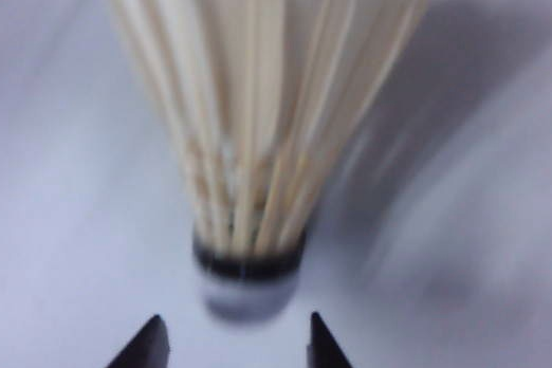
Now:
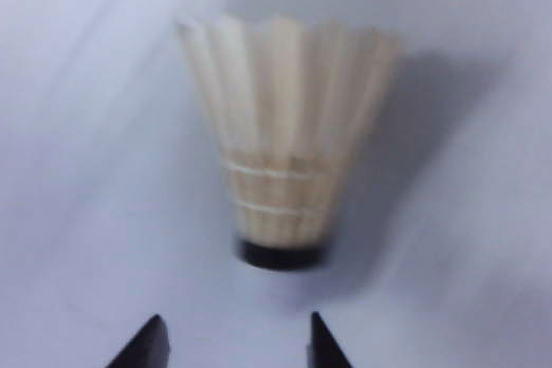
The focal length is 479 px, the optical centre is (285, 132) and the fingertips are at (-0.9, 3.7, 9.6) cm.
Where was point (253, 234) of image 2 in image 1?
[215, 243]
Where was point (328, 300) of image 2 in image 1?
[302, 304]
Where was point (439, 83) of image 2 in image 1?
[466, 41]
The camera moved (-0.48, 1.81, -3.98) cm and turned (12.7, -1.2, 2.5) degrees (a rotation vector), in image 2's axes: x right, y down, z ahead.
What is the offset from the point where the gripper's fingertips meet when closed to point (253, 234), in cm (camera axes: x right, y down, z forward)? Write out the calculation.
Match in image 1: (215, 243)
Lens distortion: small
With the camera's turn undone = (215, 243) rotated by (-12.7, 1.2, -2.5) degrees = (228, 366)
Shift in y = 366 - 234 = 132 px
Pixels from centre = 366 - 132 = 234 px
Depth = (focal length * move down - pixels from centre * move ahead) / shift = (479 * 1.81 - 234 * (-3.98)) / 132 = (866.99 - (-931.32)) / 132 = 1798.31 / 132 = 13.6 cm
Right of the camera = (x - centre x) * depth / focal length = (253 - 285) * 13.6 / 479 = -0.9 cm
Down from the camera = (y - centre y) * depth / focal length = (234 - 132) * 13.6 / 479 = 2.9 cm
From the fingertips = (right, down, depth) - fingertips = (-0.9, 2.9, 13.6) - (-0.9, 3.7, 9.6) = (0.0, -0.8, 4.0) cm
Between the fingers? no
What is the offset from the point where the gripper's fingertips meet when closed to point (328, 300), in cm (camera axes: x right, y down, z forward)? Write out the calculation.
Match in image 1: (302, 304)
Lens distortion: small
With the camera's turn undone = (302, 304) rotated by (-12.7, 1.2, -2.5) degrees = (326, 436)
Shift in y = 436 - 300 = 136 px
Pixels from centre = 436 - 132 = 304 px
Depth = (focal length * move down - pixels from centre * move ahead) / shift = (479 * 1.81 - 304 * (-3.98)) / 136 = (866.99 - (-1209.92)) / 136 = 2076.91 / 136 = 15.3 cm
Right of the camera = (x - centre x) * depth / focal length = (328 - 285) * 15.3 / 479 = 1.4 cm
Down from the camera = (y - centre y) * depth / focal length = (300 - 132) * 15.3 / 479 = 5.4 cm
From the fingertips = (right, down, depth) - fingertips = (1.4, 5.4, 15.3) - (-0.9, 3.7, 9.6) = (2.3, 1.7, 5.7) cm
Between the fingers? no
